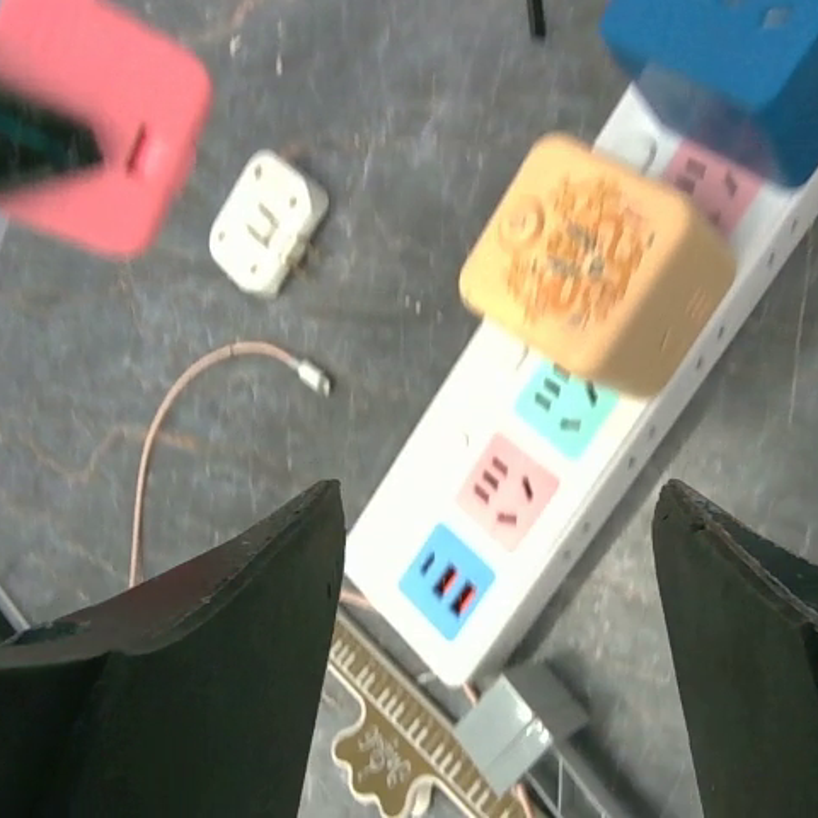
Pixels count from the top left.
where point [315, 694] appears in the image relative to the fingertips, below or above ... below
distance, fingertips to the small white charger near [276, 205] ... 281 millimetres
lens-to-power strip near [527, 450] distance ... 268 millimetres
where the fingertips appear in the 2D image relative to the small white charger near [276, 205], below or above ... below
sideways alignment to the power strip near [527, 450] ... right: 9 millimetres
